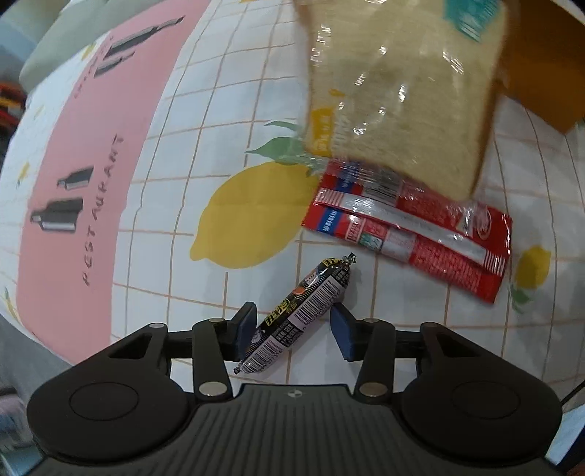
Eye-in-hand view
**Where along the depth axis is the small black sausage stick at (x=298, y=314), counting from the camera? Roughly is fine.**
Depth: 0.15m.

**Report the depth difference of pixel (x=276, y=104) with respect to pixel (x=461, y=208). Roughly is fine.**
0.06m behind.

**Tell me how far into the scene pixel (x=453, y=349) sits, measured from the camera. Roughly is fine.**
Roughly 0.08m from the viewpoint.

**Which one is less deep in the scene, pixel (x=257, y=179) or the red snack packet at (x=421, y=242)?**
Going with the red snack packet at (x=421, y=242).

